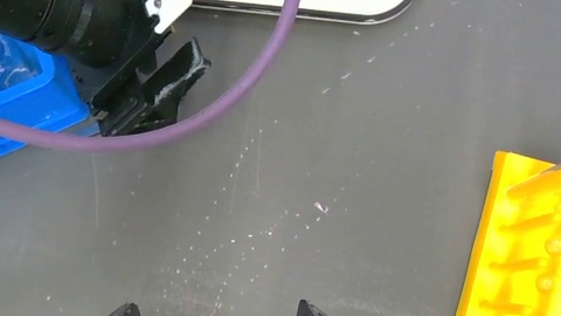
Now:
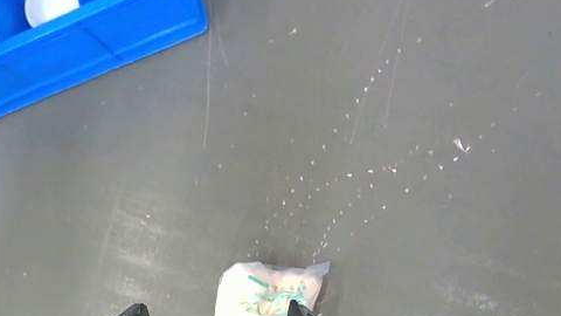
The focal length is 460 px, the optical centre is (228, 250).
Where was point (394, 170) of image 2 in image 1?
[270, 233]
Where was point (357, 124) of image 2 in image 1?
[233, 196]
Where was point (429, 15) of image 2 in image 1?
[281, 101]
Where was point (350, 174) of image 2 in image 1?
[233, 240]
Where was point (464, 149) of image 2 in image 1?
[324, 210]
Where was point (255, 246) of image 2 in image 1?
[156, 314]
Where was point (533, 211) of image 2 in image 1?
[383, 256]
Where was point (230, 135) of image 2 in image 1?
[121, 213]
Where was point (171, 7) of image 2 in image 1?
[52, 103]
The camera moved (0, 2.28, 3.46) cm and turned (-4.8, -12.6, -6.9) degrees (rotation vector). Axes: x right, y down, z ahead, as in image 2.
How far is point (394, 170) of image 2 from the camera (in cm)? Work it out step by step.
In image 1: (270, 233)
Lens distortion: small
Corrected for the turn = (270, 233) rotated by (4.8, 12.6, 6.9) degrees = (381, 204)
Parallax in y = 204 − 170 = 34 px
Pixels from centre = 204 − 250 = -46 px
Depth = (focal length × move down − pixels from centre × move ahead) ÷ parallax = (460 × 2.28 − (-46) × 3.46) ÷ 34 = (1048.8 − (-159.16)) ÷ 34 = 1207.96 ÷ 34 = 35.5 cm
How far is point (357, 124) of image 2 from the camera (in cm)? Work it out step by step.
In image 1: (233, 196)
Lens distortion: small
Corrected for the turn = (233, 196) rotated by (4.8, 12.6, 6.9) degrees = (346, 162)
Parallax in y = 162 − 124 = 38 px
Pixels from centre = 162 − 250 = -88 px
Depth = (focal length × move down − pixels from centre × move ahead) ÷ parallax = (460 × 2.28 − (-88) × 3.46) ÷ 38 = (1048.8 − (-304.48)) ÷ 38 = 1353.28 ÷ 38 = 35.6 cm
